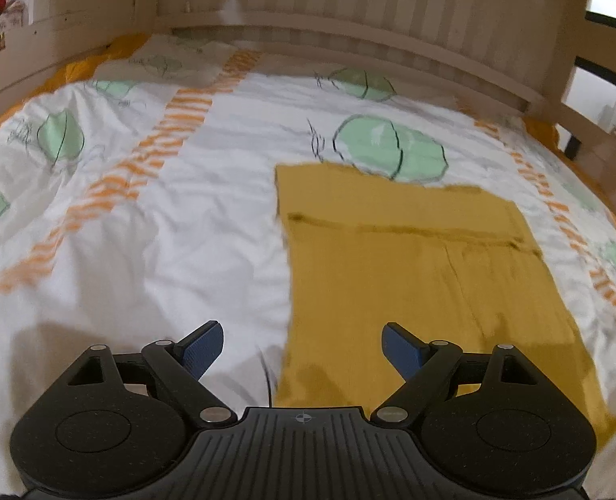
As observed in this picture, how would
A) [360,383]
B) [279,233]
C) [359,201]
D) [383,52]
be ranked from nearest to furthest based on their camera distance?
[360,383] → [279,233] → [359,201] → [383,52]

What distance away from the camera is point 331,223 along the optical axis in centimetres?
34.3

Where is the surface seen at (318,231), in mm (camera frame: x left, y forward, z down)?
(-11, 329, -20)

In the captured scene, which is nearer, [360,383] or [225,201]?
[360,383]

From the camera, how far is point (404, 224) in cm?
36.5

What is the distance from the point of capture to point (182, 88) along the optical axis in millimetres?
560

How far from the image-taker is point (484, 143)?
2.095 ft

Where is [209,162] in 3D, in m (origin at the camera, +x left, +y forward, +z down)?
(0.144, 0.409, -0.129)

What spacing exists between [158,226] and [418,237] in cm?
30.4

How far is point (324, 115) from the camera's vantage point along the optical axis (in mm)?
566

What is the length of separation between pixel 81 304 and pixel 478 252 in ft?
1.400

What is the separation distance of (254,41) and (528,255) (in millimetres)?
1177

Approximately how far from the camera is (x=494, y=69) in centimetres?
93.4

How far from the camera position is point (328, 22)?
2.972ft

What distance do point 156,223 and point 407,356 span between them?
289mm

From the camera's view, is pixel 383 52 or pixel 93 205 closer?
pixel 93 205

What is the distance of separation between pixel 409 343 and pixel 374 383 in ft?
0.382

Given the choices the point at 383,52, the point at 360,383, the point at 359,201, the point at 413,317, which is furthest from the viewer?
the point at 383,52

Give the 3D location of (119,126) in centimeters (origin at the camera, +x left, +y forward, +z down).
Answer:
(35.9, 45.7, -24.1)

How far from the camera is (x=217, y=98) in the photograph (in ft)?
1.806

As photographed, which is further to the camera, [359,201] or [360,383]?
[359,201]

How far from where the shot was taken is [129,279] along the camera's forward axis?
227 mm

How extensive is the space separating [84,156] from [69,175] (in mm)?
60
